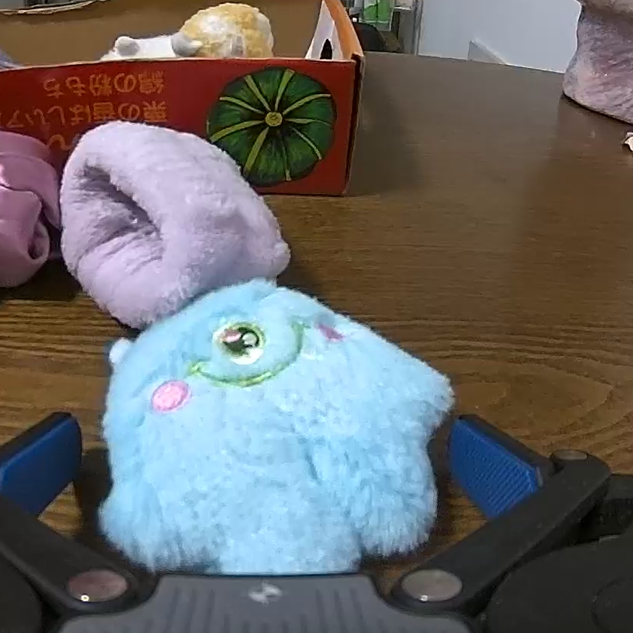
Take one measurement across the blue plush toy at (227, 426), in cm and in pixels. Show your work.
Real size ≈ 7.9 cm
Edge pixels: (104, 421), (430, 435)
Size in pixels = sqrt((430 - 104)^2 + (435 - 421)^2) = 326 px
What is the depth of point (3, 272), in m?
0.203
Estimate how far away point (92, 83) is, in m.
0.242
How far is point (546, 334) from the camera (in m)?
0.201
